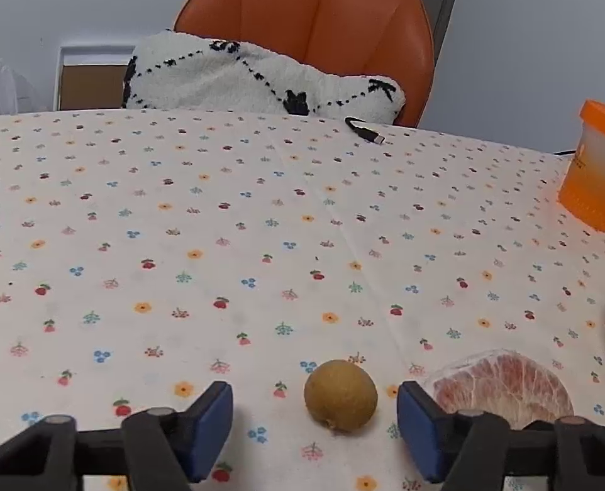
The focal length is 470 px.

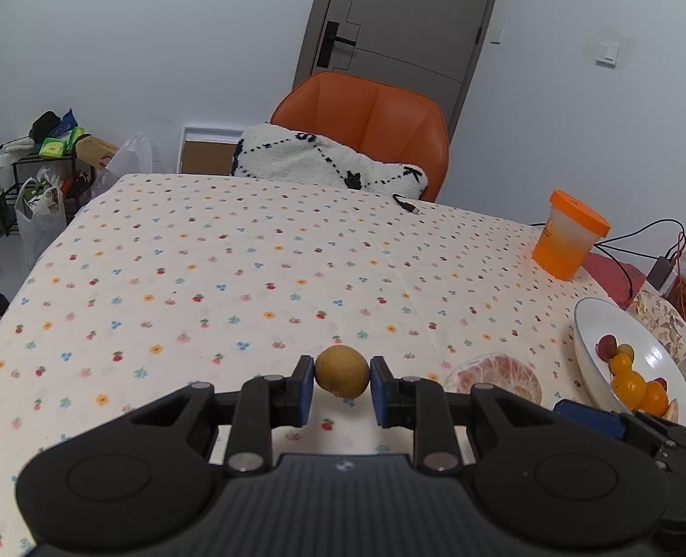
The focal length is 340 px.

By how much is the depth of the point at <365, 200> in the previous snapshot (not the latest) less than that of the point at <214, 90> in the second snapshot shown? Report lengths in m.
0.936 m
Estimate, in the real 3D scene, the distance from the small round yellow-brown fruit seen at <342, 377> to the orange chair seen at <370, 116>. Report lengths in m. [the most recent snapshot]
~0.836 m
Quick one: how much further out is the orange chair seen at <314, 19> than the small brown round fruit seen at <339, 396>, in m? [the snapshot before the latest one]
~0.648 m
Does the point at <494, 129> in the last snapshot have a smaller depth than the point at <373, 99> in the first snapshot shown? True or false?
false
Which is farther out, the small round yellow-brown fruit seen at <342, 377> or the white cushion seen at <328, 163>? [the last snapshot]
the white cushion
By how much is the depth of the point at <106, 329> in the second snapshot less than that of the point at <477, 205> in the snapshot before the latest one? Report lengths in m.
0.183 m
